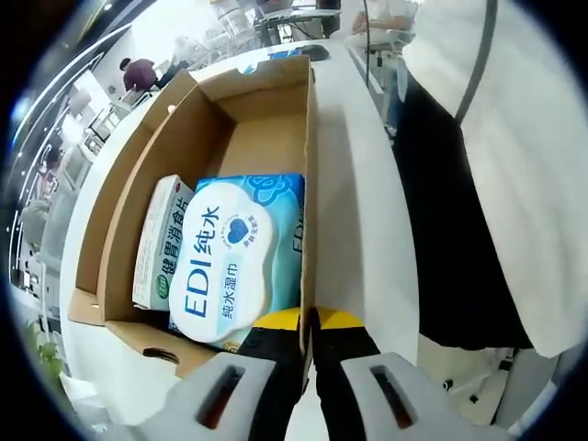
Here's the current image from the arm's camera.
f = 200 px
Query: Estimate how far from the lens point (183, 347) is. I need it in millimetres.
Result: Point (183, 347) sits about 89 mm away.
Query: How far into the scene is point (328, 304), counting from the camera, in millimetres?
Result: 152 mm.
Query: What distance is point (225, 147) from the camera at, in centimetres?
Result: Looks like 23.9 cm.
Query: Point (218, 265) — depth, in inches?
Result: 4.3 in from the camera.
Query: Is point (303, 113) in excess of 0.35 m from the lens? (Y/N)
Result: N.
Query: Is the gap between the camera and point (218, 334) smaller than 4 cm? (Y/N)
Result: N.
